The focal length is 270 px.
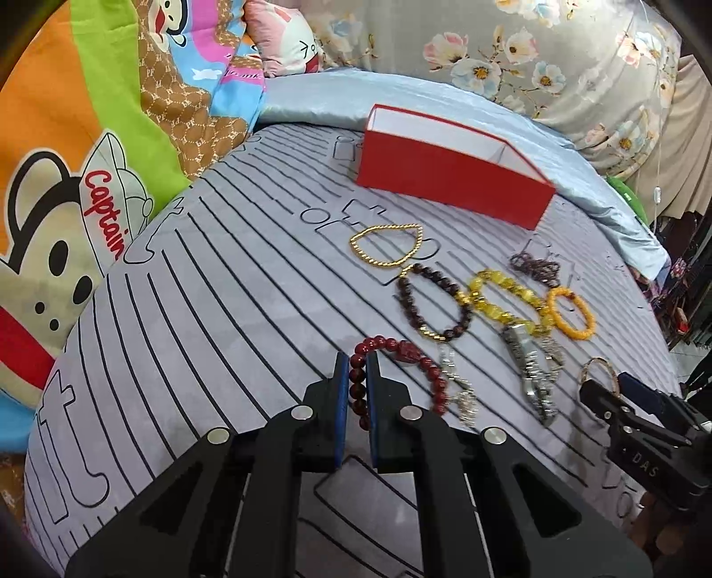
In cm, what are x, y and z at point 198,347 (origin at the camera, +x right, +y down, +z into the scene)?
(-9.2, 3.4, 13.7)

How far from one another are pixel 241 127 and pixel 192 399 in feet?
1.343

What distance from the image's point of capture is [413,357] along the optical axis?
15.2cm

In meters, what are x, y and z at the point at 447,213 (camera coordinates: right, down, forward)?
(0.094, -0.078, 0.266)

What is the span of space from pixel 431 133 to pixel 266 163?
263 millimetres

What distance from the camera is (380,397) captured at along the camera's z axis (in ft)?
0.286

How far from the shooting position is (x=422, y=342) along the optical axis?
164mm

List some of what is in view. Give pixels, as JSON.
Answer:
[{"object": "dark red bead bracelet", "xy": [383, 351]}]

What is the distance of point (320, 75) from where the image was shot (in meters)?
0.720

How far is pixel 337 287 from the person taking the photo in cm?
18.3

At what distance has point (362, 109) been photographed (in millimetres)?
406

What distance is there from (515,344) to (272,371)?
16.0cm

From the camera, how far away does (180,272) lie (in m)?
0.169

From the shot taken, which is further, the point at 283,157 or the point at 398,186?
the point at 283,157

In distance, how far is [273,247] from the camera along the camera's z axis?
19.8 centimetres

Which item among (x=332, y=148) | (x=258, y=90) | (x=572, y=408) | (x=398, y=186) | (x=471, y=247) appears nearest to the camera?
(x=572, y=408)

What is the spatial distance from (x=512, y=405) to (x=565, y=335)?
99mm

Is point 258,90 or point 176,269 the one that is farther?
point 258,90
